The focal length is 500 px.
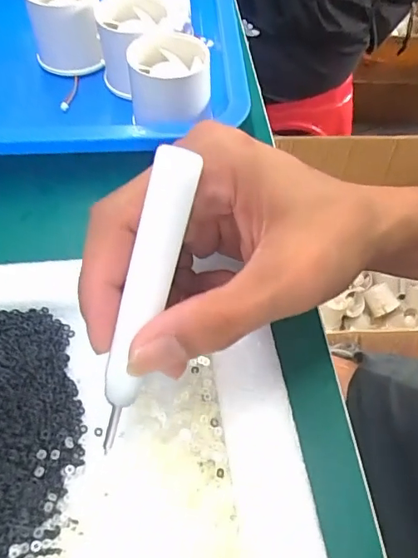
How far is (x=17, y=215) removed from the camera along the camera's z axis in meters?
0.312

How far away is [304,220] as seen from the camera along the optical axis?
0.186 m

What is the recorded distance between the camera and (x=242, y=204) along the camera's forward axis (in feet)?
0.589

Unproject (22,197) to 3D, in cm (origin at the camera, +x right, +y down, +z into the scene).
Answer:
(-11.8, -5.2, 32.1)

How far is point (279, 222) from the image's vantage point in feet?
0.600

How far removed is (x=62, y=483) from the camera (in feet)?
0.672

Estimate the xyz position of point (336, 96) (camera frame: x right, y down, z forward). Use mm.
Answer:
(225, -321, 861)

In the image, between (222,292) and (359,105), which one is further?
(359,105)

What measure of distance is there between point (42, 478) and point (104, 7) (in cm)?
31.2

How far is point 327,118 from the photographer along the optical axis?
89.7 centimetres

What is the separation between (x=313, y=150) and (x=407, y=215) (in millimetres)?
617

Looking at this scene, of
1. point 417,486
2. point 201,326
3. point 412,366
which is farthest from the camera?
point 412,366

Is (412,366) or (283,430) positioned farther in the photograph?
(412,366)

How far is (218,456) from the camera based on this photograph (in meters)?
0.209

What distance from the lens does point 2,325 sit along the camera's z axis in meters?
0.236

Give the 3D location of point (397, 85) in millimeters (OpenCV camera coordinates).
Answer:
(537, -552, 1387)

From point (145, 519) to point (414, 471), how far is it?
0.300 metres

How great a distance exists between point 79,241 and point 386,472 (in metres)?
0.314

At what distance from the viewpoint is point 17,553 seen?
0.613 feet

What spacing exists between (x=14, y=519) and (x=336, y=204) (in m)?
0.173

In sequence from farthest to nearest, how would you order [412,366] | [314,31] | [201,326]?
1. [314,31]
2. [412,366]
3. [201,326]

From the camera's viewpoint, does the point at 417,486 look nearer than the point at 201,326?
No

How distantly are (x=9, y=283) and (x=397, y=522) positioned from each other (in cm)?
34.5
